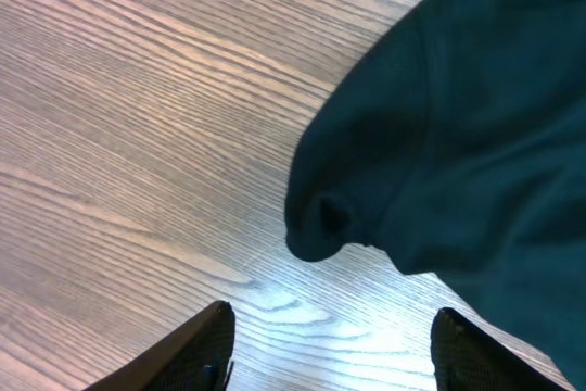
Input: How far ahead of the fingertips, in the direction they point, is the black soft T-shirt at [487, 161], in inches? Number only.
Output: 5.9
Input: Should the TCP slide left or right to align with the black soft T-shirt?
Output: right
